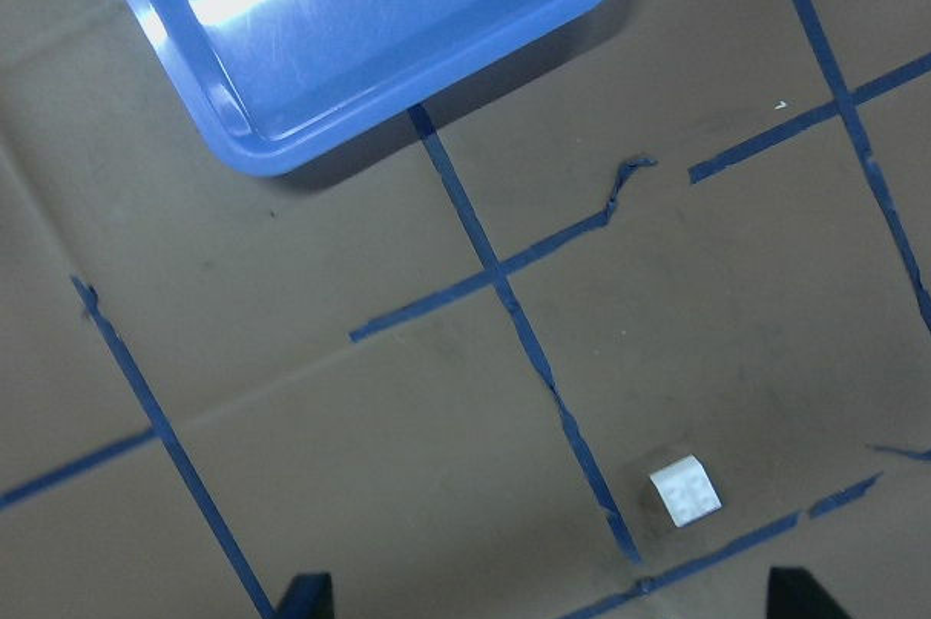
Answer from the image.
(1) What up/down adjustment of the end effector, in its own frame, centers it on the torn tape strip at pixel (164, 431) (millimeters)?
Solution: 42 down
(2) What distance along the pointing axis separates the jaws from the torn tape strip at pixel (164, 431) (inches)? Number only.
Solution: 11.9
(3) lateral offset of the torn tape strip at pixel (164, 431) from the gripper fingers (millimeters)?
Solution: 228 to the left
